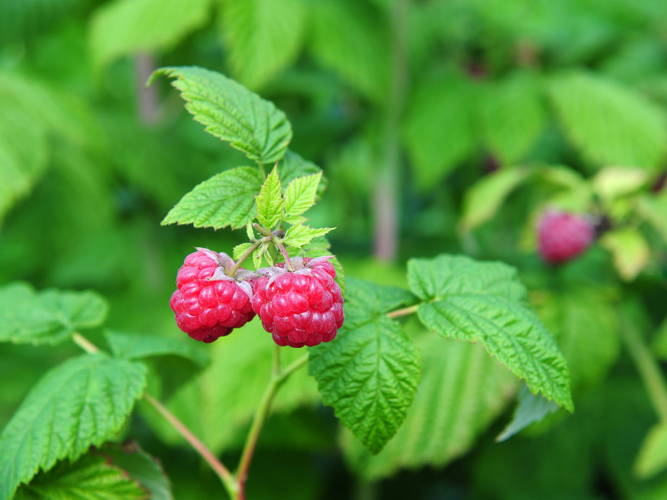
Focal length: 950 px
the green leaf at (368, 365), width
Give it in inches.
1.0 in.
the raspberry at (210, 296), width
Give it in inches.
0.7 in.
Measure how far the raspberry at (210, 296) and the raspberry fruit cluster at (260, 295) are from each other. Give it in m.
0.011 m.
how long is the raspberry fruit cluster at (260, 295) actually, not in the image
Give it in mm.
36 mm.
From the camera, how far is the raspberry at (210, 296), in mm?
203 mm.
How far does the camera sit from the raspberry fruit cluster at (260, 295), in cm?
20.2 cm.
